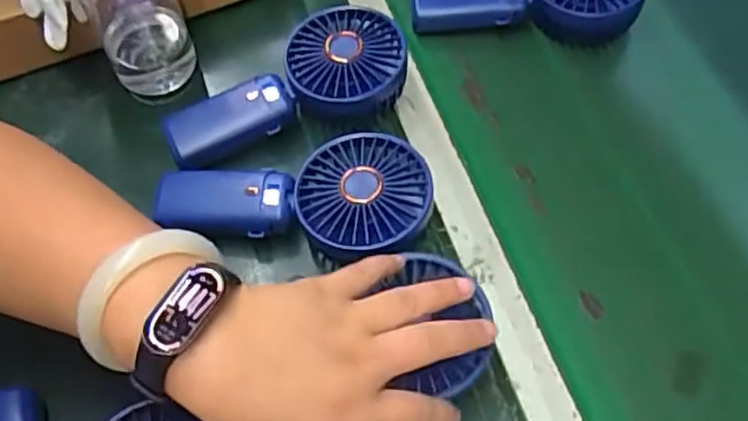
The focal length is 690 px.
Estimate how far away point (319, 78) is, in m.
0.482
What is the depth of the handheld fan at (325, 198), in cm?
46.2
